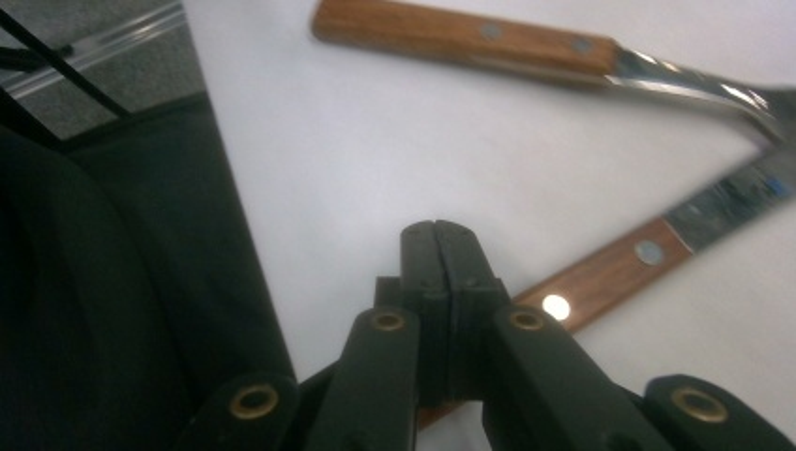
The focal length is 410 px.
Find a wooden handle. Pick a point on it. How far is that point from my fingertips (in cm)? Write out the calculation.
Where the fingertips would meet: pixel (429, 249), depth ≈ 11.2 cm
Wooden handle: pixel (607, 277), depth ≈ 10.6 cm
Ahead = object depth - fingertip depth = 10.6 - 11.2 = -0.6 cm
Right of the fingertips ≈ 4.6 cm
Down from the fingertips ≈ 0.7 cm
Distance = sqrt(ahead^2 + right^2 + down^2) = sqrt((-0.6)^2 + 4.6^2 + 0.7^2) = 4.7 cm
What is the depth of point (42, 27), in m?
1.105
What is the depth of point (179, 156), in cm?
21.1
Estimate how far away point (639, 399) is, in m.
0.058
